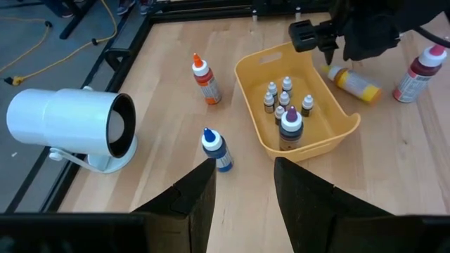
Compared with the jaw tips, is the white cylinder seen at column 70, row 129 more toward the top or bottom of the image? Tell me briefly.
The white cylinder seen at column 70, row 129 is closer to the top edge than the jaw tips.
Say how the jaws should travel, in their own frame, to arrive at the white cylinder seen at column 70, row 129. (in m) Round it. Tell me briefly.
Shift 0.24 m left, 0.06 m down and 0.21 m forward.
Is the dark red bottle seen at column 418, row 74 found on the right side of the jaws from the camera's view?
yep
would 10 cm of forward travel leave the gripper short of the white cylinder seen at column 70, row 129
yep
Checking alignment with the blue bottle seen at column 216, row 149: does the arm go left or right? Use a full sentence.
From the hand's current position, the blue bottle seen at column 216, row 149 is to the left.
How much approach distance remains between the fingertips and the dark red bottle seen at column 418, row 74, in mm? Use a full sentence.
Looking down the gripper's axis, the fingertips are behind the dark red bottle seen at column 418, row 74 by 256 mm.
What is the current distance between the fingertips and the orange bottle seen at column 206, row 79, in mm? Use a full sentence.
The distance from the fingertips to the orange bottle seen at column 206, row 79 is 329 mm.
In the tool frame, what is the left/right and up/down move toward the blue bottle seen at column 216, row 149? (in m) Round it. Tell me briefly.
You'd move 0.03 m left and 0.08 m down.
